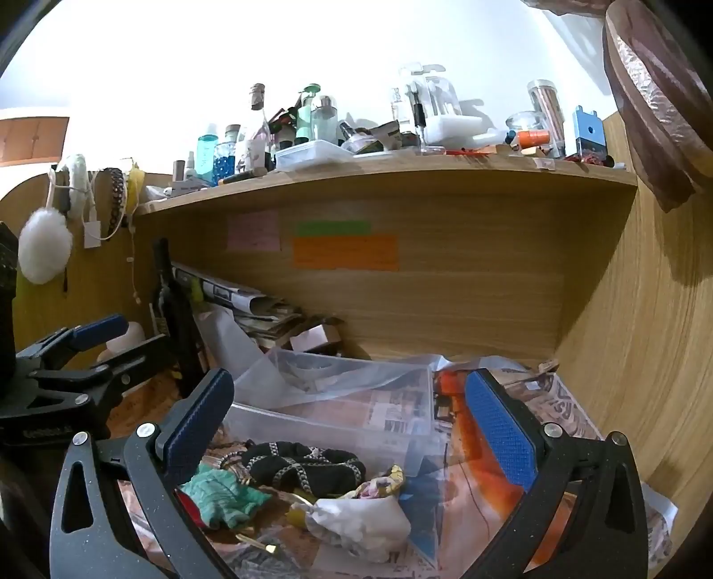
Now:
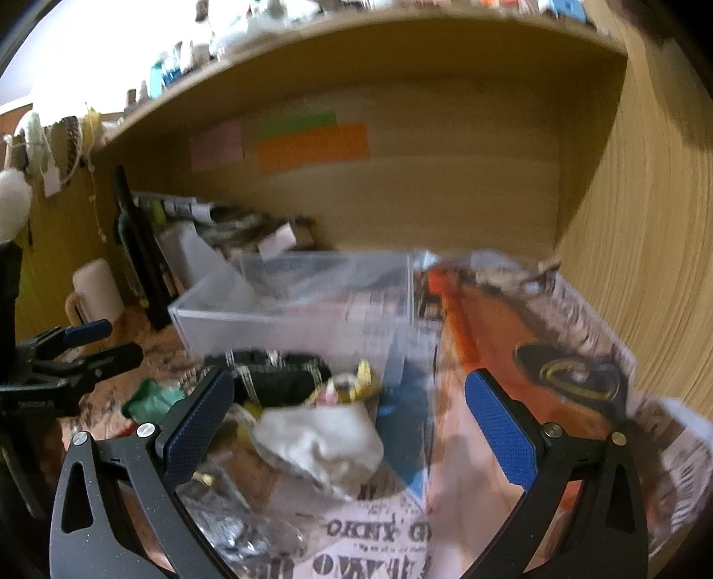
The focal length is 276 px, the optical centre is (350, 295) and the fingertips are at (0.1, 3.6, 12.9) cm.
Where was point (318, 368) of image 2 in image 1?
[357, 465]
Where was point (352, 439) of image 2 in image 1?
[388, 520]
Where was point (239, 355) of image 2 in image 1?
[282, 446]
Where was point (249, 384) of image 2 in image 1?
[303, 477]
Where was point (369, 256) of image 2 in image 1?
[391, 362]
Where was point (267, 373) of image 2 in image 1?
[317, 468]
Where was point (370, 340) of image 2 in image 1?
[391, 437]
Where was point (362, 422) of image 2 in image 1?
[394, 508]
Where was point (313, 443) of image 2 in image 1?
[360, 524]
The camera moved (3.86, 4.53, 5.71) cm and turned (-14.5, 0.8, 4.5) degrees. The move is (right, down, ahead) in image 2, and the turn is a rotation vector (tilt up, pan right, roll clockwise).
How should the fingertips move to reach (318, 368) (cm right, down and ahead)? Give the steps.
Match in image 1: (357, 465)
Lens distortion: too large to triangulate
Estimated depth ≈ 21.3 cm
Right of the camera ≈ -2.5 cm
Down from the camera ≈ 5.8 cm
From the fingertips = (right, down, depth) - fingertips = (-2.5, 5.8, 21.3) - (0.1, 3.6, 12.9) = (-2.6, 2.2, 8.4) cm
Would the fingertips close on that exact spot? no
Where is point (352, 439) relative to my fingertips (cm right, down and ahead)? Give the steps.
Match in image 1: (388, 520)
Lens distortion: too large to triangulate
Estimated depth ≈ 14.4 cm
Right of the camera ≈ 0.1 cm
Down from the camera ≈ 8.3 cm
From the fingertips = (right, down, depth) - fingertips = (0.1, 8.3, 14.4) - (0.1, 3.6, 12.9) = (0.0, 4.7, 1.5) cm
Would the fingertips close on that exact spot? no
